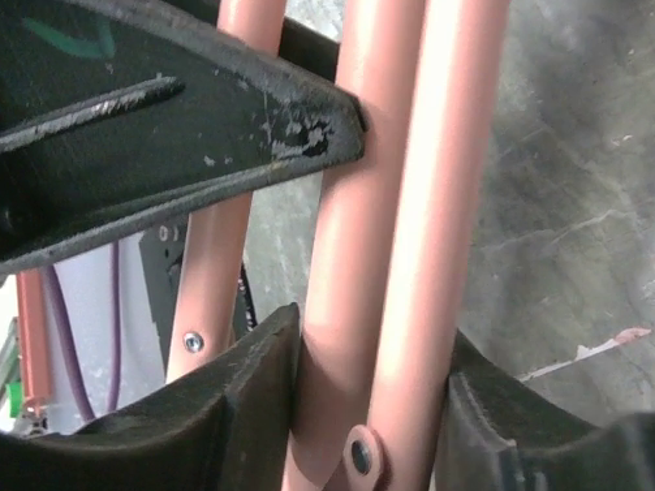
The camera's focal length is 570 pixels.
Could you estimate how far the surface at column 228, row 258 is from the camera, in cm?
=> Around 13.6 cm.
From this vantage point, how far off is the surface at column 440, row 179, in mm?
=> I'd say 95 mm.
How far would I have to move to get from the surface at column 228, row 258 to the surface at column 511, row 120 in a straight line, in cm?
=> Looks like 10.1 cm.
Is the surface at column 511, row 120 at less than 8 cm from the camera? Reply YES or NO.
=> NO.
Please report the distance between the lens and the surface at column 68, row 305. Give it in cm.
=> 61.2 cm from the camera.
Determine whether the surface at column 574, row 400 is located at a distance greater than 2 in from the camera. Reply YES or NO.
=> YES.
